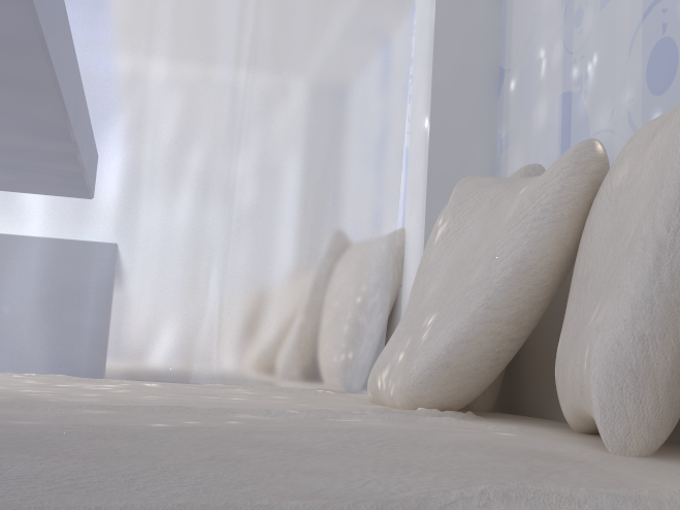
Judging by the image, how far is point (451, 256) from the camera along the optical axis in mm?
1682

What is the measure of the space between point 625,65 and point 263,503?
1609 mm

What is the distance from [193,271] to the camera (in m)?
2.40

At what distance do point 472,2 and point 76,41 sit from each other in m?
1.10

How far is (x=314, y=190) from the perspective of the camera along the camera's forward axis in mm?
2505

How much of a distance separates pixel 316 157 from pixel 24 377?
971 mm

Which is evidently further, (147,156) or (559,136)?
(147,156)

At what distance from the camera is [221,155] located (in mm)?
2461

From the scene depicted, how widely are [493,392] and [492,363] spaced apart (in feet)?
1.03

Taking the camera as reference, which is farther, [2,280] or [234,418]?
[2,280]

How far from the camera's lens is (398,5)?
8.56 ft

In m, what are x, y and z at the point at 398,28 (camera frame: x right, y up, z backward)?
(0.17, 0.65, -2.60)

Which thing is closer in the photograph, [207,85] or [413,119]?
[207,85]

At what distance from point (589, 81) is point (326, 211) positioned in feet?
2.67

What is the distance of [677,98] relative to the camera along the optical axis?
1668mm

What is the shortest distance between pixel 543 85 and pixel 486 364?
3.62 feet

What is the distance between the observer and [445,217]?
5.94ft

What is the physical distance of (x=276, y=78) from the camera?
8.21 feet

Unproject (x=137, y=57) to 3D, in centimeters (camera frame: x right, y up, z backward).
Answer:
(-54, 53, -244)

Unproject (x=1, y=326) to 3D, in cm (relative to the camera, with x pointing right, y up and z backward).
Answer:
(-84, -18, -230)

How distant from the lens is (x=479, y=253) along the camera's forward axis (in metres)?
1.53

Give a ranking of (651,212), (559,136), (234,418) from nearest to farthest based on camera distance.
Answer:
1. (651,212)
2. (234,418)
3. (559,136)

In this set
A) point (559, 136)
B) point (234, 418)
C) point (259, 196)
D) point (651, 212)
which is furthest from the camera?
point (259, 196)
